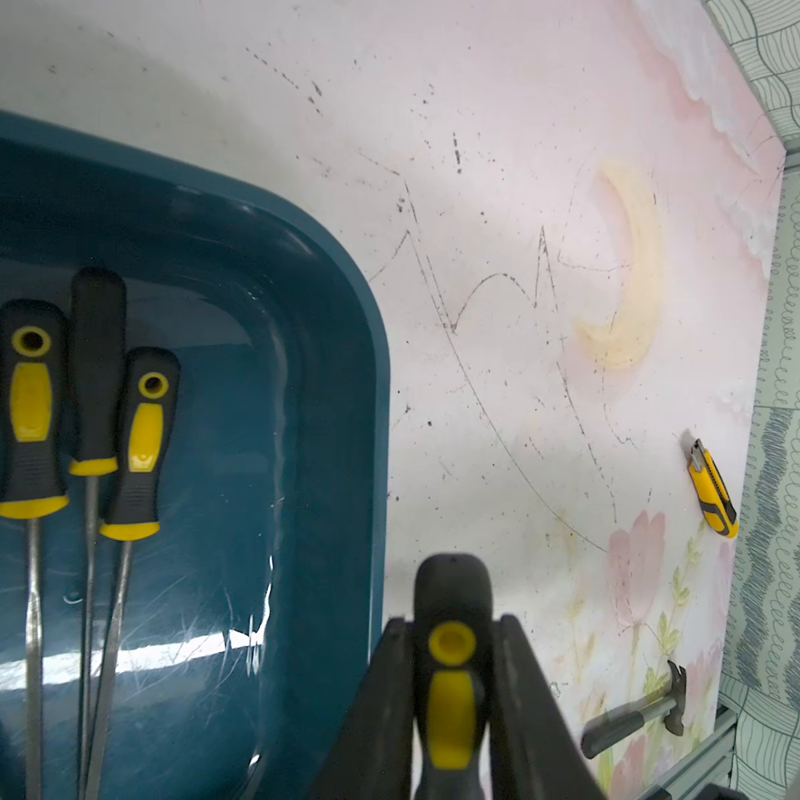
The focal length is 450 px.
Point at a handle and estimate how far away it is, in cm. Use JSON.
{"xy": [151, 385], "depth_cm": 15.5}
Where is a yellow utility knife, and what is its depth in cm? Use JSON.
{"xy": [715, 501], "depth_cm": 47.7}
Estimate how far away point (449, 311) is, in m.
0.25
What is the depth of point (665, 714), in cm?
45.7
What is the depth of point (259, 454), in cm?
18.9
